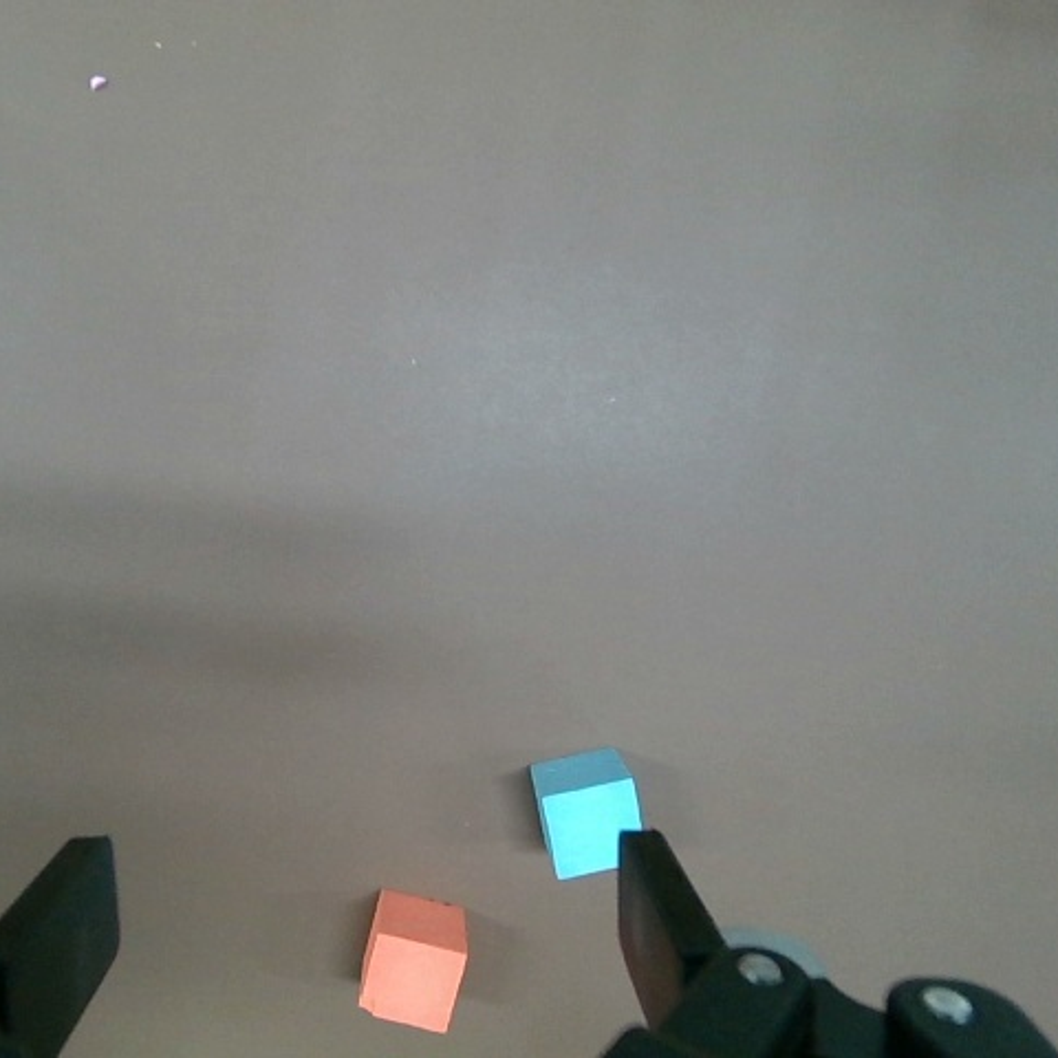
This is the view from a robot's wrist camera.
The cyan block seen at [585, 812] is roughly 6.6 cm across.
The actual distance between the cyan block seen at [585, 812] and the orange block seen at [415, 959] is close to 15.1 cm.
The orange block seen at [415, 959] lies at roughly 56.5 cm from the camera.
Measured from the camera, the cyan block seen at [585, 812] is 55.2 cm away.
